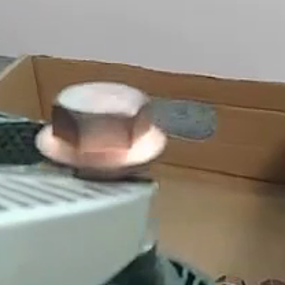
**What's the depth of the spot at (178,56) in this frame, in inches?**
19.1 in

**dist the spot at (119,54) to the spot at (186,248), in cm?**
21.4 cm

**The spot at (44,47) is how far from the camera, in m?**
0.527 m

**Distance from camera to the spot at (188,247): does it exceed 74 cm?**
no

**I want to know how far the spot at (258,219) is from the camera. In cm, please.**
35.2 cm

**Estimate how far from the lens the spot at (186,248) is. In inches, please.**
13.3 in

